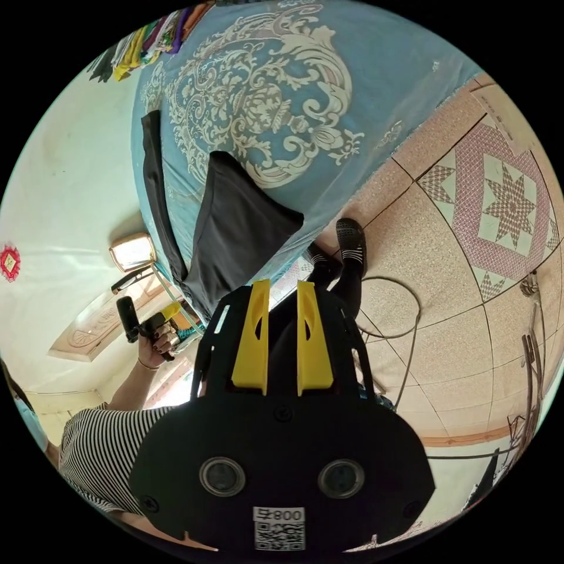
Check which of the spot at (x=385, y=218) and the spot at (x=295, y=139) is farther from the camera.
I think the spot at (x=385, y=218).
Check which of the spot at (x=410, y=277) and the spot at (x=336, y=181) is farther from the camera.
I think the spot at (x=410, y=277).
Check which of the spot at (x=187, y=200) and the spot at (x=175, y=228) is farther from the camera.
I think the spot at (x=175, y=228).
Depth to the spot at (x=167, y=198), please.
It's about 53.2 cm away.
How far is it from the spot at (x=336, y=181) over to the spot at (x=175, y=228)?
Roughly 71.8 cm in a straight line.
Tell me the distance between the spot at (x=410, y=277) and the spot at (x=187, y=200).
About 107.0 cm, straight-line.
